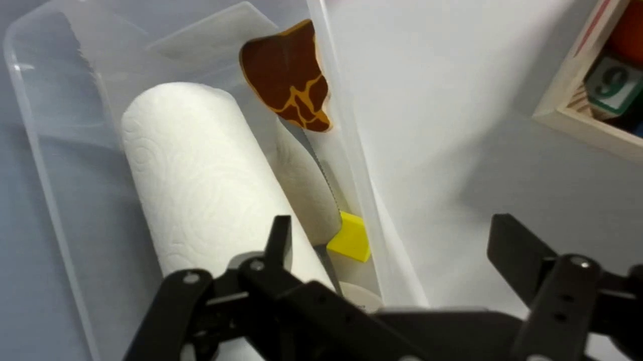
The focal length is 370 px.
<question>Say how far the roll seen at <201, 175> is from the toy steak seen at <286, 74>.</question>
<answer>11.7 cm</answer>
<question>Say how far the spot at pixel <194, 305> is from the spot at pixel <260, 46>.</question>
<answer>24.1 cm</answer>
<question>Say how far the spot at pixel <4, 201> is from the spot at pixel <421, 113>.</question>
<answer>30.3 cm</answer>
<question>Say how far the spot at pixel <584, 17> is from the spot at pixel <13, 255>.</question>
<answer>41.4 cm</answer>
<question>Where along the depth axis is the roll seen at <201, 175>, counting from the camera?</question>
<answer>21.3 cm</answer>
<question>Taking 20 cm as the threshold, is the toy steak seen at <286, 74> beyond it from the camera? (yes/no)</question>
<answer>yes</answer>
